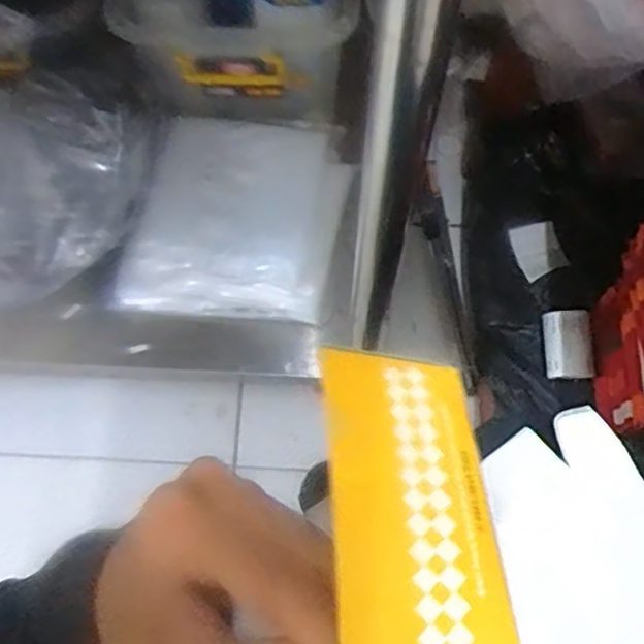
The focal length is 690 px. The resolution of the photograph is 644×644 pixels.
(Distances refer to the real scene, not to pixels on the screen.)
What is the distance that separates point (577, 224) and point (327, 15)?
48.9cm

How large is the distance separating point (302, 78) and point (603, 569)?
641 millimetres

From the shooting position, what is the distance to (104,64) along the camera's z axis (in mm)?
777

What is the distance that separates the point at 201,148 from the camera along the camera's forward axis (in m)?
0.85

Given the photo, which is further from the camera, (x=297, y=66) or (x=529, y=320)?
(x=529, y=320)

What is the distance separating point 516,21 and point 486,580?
50.0cm

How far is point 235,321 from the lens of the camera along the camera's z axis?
2.860 ft

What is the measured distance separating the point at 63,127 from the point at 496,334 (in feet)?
1.93

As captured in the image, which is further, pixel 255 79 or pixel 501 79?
pixel 501 79

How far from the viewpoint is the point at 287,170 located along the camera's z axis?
2.852 ft

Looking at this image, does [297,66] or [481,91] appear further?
[481,91]

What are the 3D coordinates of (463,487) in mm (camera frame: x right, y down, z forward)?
(42, 49, 202)

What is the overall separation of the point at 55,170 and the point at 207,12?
24.7cm

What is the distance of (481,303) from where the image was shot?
0.93 metres

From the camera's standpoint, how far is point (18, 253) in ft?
2.53

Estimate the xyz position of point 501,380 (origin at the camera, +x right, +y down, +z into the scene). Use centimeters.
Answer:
(23.2, 7.6, 88.9)

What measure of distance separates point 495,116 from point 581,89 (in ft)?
1.87

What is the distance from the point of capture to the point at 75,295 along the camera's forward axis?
0.88 meters

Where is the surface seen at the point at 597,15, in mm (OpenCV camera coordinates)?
(178, -198, 444)

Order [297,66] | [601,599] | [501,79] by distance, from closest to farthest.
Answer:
[601,599] → [297,66] → [501,79]

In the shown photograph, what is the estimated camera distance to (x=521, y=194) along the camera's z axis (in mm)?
1013

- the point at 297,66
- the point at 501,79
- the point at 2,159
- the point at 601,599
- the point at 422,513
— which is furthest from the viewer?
the point at 501,79

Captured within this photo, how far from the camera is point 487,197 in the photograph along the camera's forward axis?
105.3 centimetres
